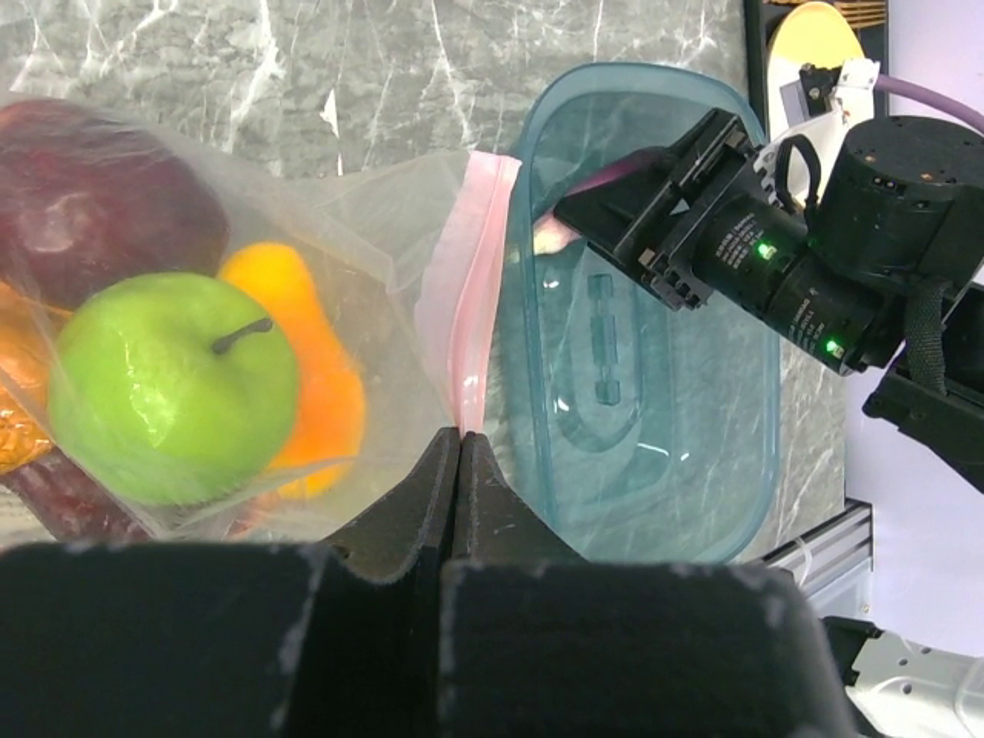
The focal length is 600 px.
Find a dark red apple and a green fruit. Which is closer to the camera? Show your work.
Dark red apple: pixel (108, 196), depth ≈ 25.8 cm
Green fruit: pixel (172, 392), depth ≈ 19.6 cm
Depths: 19.6 < 25.8
Closer: green fruit
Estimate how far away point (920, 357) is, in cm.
26.3
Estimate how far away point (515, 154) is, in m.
0.422
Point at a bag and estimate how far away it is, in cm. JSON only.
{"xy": [240, 346], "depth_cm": 21.9}
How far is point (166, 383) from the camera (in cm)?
19.5
